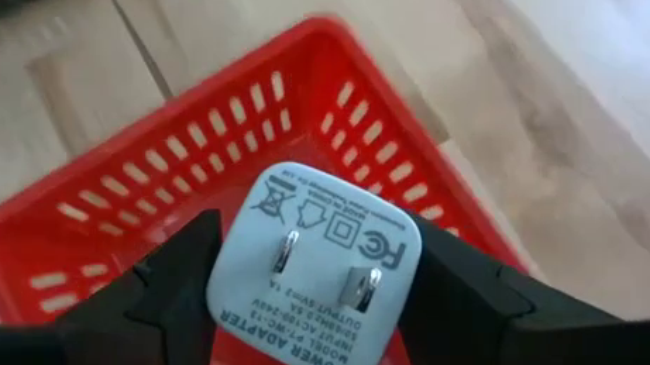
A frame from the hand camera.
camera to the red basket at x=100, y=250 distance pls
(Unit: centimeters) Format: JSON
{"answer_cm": 15.8}
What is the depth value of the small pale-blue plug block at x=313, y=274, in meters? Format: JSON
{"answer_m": 0.081}
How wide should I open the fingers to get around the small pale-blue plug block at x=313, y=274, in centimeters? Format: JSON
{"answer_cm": 3.4}
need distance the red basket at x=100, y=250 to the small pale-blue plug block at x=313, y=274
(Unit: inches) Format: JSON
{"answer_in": 4.0}
